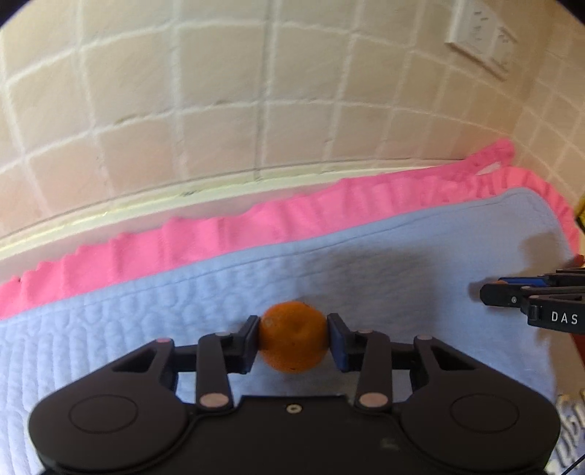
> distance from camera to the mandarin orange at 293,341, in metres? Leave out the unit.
0.130
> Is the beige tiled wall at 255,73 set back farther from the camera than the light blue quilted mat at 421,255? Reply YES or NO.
NO.
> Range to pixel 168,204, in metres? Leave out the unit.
0.236
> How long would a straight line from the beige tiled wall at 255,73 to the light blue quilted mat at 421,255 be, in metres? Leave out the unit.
0.233
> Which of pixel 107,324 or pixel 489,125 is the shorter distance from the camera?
pixel 107,324
